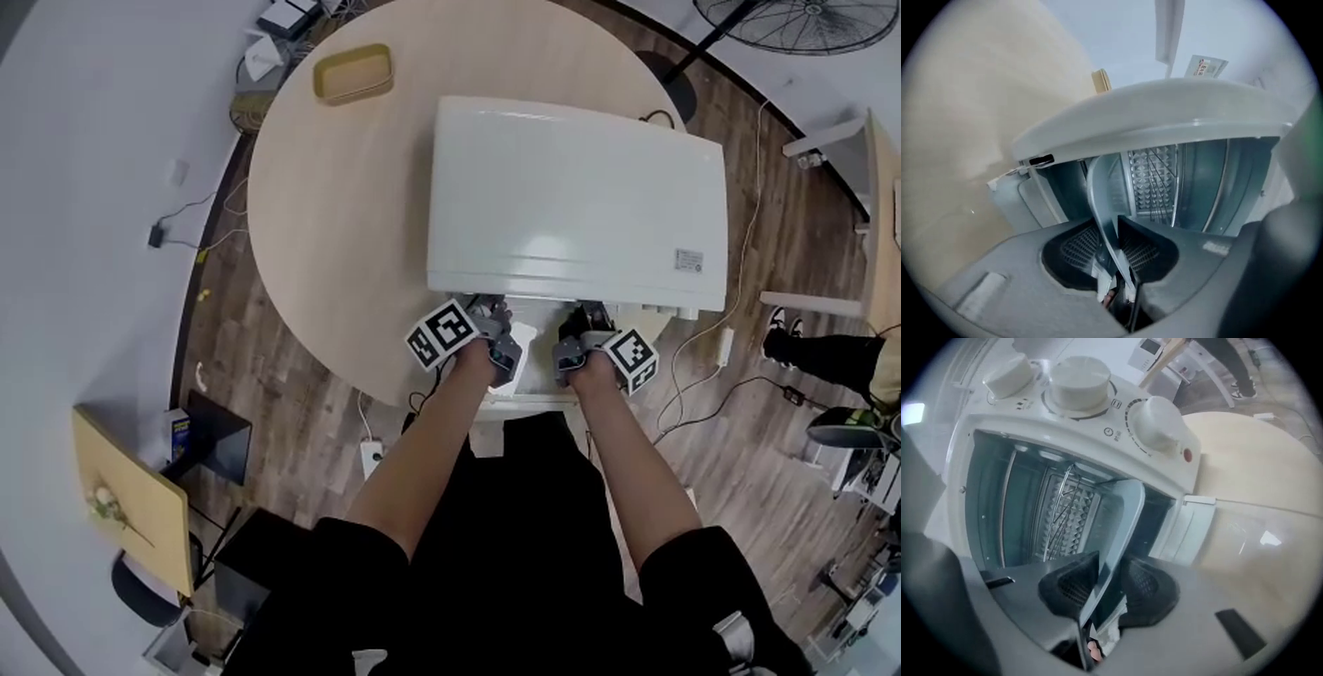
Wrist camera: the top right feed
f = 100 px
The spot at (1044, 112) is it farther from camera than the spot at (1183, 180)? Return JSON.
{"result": false}
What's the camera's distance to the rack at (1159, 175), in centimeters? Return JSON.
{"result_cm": 29.8}
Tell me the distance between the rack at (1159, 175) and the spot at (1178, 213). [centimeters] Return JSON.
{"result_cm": 16.8}
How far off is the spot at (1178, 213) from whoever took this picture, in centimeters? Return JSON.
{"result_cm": 30.2}
